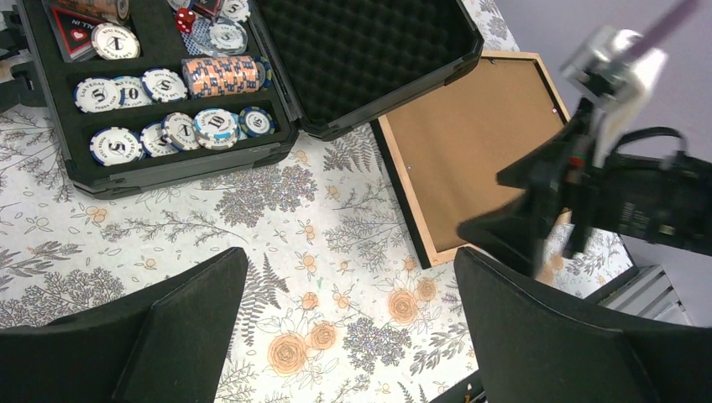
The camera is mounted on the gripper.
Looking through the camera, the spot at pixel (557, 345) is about 7.5 cm away.
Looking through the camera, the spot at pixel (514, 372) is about 9.5 cm away.
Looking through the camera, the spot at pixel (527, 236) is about 26.5 cm away.
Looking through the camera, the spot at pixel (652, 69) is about 20.6 cm away.
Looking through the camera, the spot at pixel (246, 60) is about 37.2 cm away.
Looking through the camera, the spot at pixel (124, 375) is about 7.0 cm away.
